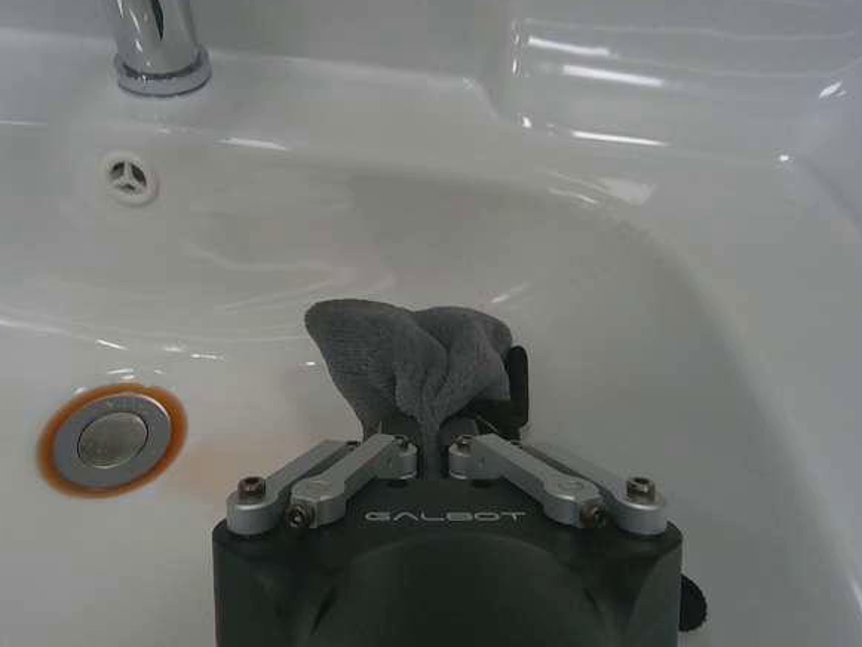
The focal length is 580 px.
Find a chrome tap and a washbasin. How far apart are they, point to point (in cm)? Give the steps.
Chrome tap: at (160, 60), depth ≈ 28.2 cm
Washbasin: at (603, 150), depth ≈ 29.4 cm
Offset in the image plane ≈ 22.5 cm
Depth offset = 29.4 - 28.2 = 1.2 cm
Total distance = sqrt(offset in the image plane^2 + depth offset^2) = sqrt(22.5^2 + 1.2^2) = 22.5 cm
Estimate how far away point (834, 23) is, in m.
0.297
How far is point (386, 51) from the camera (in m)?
0.323
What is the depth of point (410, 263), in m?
0.292
